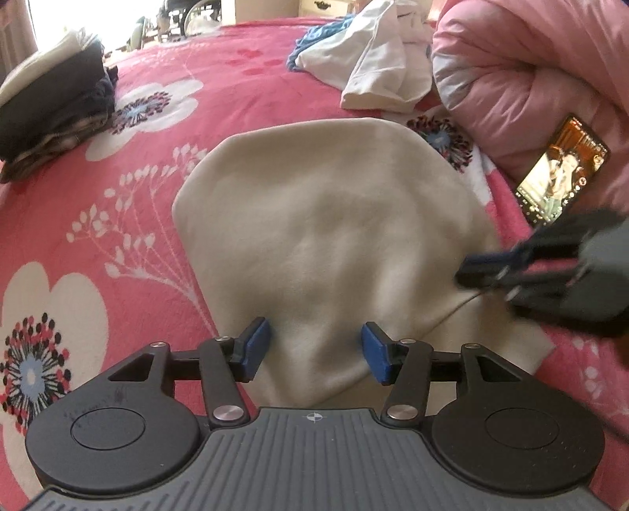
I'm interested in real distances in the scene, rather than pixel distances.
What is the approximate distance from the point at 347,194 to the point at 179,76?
0.508 m

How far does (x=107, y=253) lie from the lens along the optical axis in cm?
22.8

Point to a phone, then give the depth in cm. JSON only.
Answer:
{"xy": [562, 173], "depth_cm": 25.6}

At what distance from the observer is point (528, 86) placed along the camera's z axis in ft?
0.827

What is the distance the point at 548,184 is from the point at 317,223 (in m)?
0.316

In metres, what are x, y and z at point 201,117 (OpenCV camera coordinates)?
(-0.159, -0.201, 0.355)

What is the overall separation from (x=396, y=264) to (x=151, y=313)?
18.4 centimetres

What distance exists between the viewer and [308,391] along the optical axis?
136mm

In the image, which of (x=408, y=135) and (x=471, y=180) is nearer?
(x=408, y=135)

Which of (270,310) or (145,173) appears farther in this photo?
(145,173)

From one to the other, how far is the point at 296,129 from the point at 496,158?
29.8 cm

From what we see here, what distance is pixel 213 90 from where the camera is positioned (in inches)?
16.02

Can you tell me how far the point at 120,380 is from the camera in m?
0.072

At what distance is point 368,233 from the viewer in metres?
0.179

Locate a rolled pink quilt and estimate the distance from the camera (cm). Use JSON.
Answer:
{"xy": [531, 71], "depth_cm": 24.8}

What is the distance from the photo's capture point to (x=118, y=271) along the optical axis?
8.68 inches

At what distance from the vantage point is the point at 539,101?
24.2cm

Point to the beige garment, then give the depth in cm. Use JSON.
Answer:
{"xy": [326, 220], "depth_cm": 17.7}

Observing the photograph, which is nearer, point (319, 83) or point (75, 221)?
point (75, 221)

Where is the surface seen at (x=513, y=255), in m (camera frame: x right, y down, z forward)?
(0.127, -0.004, 0.160)
